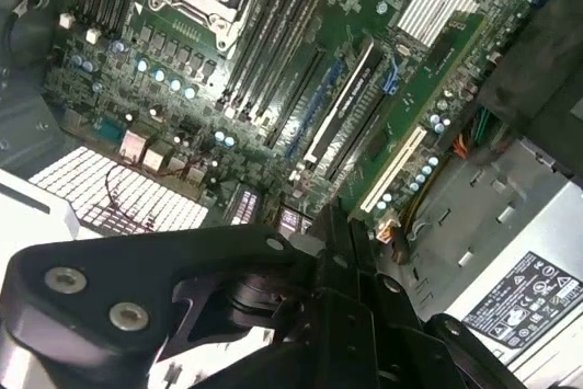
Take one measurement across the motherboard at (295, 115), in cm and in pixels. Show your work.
Actual size: about 33.1 cm
Opposite edges: (63, 115), (479, 115)
Size in pixels = 479 - 63 = 416 px
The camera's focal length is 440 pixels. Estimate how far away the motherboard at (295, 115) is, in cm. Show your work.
Distance from the camera = focal length * actual size / size in pixels = 440 * 33.1 / 416 = 35.0 cm
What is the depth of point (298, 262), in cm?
12.2
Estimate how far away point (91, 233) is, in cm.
25.8
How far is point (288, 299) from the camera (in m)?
0.118
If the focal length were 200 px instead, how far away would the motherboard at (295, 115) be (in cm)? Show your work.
Distance from the camera = focal length * actual size / size in pixels = 200 * 33.1 / 416 = 15.9 cm
